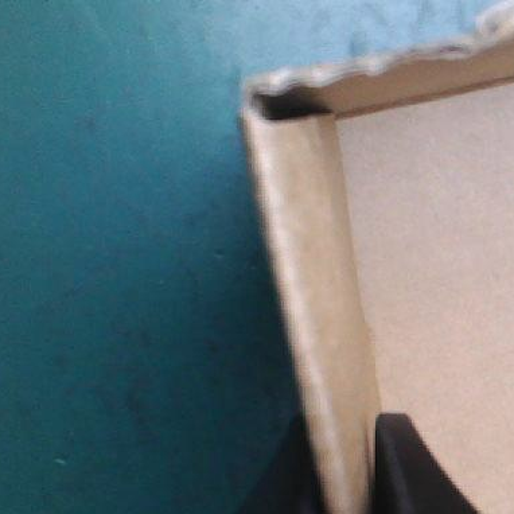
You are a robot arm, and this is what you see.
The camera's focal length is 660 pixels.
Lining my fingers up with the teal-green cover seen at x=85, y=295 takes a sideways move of 71 millimetres to the left.
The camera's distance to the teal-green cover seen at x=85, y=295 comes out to 179 millimetres.
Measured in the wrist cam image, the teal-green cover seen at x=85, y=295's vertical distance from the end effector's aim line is 7 millimetres up.
